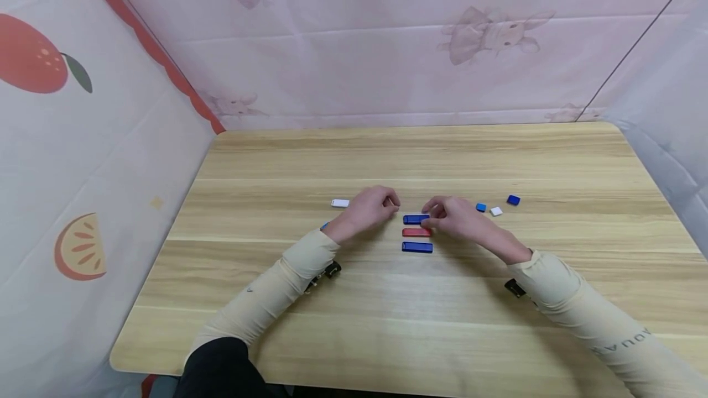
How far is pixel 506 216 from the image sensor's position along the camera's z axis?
52.0cm

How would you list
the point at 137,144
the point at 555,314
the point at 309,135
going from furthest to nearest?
the point at 309,135
the point at 137,144
the point at 555,314

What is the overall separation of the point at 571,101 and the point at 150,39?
0.899 m

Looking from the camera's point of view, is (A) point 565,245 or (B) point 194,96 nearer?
(A) point 565,245

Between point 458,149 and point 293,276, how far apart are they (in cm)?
47.5

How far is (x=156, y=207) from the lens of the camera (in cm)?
55.7

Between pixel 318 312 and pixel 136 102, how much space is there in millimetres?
558

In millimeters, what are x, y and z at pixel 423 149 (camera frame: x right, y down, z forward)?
(153, -132, 631)

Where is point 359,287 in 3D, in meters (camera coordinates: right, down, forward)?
(0.001, 0.174, 0.472)

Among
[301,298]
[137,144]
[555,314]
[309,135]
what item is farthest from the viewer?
[309,135]

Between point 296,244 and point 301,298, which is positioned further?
point 301,298

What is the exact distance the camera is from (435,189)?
569 millimetres

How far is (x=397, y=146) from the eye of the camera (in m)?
0.640

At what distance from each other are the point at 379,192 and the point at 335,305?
22.9 centimetres

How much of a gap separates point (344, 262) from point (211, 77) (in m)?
0.540

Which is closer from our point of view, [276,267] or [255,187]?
[276,267]

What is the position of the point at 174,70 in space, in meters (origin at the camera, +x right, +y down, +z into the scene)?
(-0.401, -0.312, 0.578)

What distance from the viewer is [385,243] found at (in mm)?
513

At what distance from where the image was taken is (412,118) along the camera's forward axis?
660mm

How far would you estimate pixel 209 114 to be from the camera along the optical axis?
686 millimetres

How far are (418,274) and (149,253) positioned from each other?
0.537 metres

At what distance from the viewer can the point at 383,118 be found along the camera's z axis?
2.175 ft

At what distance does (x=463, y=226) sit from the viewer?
1.355 feet
